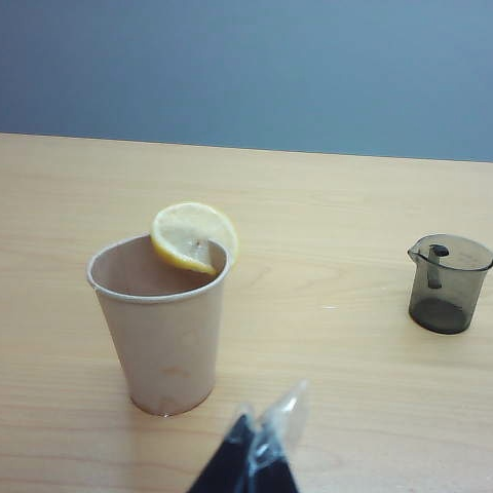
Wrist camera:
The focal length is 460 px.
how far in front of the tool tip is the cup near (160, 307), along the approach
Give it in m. Still 0.125m.
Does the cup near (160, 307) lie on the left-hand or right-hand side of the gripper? Left, I think.
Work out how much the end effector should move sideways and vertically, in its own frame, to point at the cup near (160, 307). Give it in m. Go 0.061m to the left and 0.061m down.
